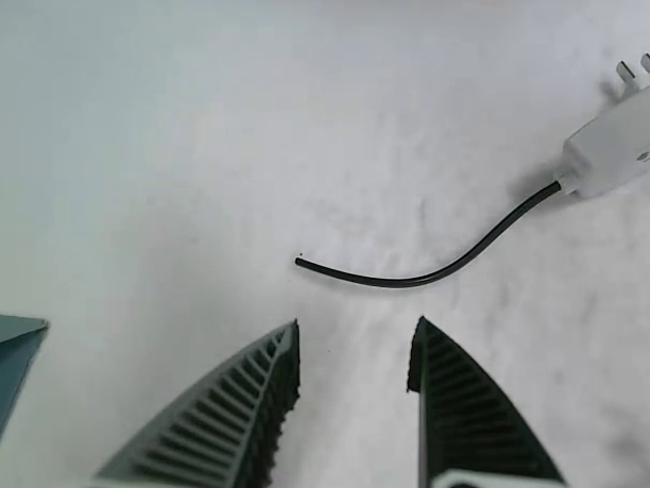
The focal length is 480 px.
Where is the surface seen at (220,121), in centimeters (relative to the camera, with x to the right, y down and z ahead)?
(-4.9, -5.8, 22.8)

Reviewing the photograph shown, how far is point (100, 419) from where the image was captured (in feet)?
0.575

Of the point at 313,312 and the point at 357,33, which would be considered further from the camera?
the point at 357,33

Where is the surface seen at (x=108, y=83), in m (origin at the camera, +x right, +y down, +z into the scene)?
(-0.111, -0.082, 0.247)

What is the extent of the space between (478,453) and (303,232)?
0.411 ft

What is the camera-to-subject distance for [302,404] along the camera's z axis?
17.0 centimetres

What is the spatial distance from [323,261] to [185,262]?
0.189 ft

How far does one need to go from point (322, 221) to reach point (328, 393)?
0.222ft

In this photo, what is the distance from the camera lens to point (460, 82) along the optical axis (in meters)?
0.219

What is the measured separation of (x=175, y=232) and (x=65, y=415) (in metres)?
0.080

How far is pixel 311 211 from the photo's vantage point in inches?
7.92

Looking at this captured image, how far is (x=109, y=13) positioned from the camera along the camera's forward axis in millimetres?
270

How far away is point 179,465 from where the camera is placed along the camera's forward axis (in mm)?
82

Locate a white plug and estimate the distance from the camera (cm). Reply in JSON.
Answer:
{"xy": [624, 141], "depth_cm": 16.9}

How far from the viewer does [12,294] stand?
0.667 ft

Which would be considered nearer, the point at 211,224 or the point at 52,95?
the point at 211,224

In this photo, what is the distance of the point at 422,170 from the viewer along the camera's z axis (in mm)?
203

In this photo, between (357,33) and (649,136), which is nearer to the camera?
(649,136)
